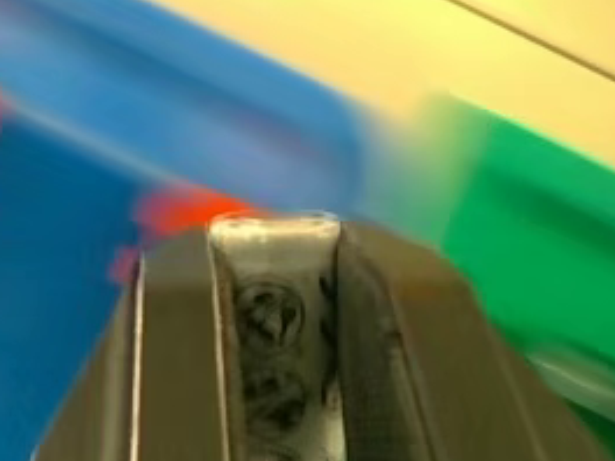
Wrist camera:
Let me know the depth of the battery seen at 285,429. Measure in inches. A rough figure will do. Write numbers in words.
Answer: four inches
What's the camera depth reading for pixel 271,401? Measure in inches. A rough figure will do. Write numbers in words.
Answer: four inches
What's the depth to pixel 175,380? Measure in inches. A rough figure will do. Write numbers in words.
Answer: three inches
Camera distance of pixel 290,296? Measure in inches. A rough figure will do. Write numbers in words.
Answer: four inches
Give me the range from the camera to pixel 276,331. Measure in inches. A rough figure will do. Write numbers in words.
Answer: four inches
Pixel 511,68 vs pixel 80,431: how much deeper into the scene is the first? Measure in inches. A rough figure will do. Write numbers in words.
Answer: eight inches
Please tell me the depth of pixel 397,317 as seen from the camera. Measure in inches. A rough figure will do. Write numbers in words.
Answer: three inches
